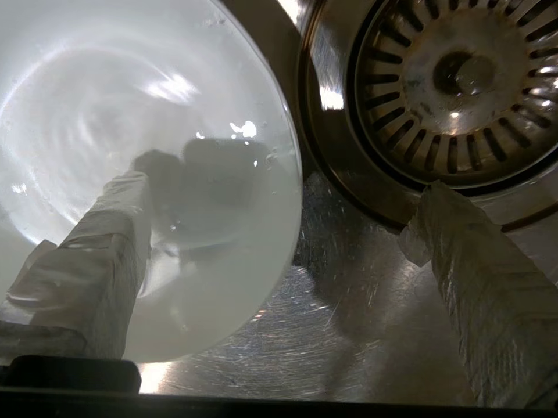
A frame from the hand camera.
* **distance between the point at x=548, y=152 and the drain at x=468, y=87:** 3.8 cm
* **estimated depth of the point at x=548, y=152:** 14.7 cm
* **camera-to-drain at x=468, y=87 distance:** 15.5 cm
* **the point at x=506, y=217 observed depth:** 15.3 cm
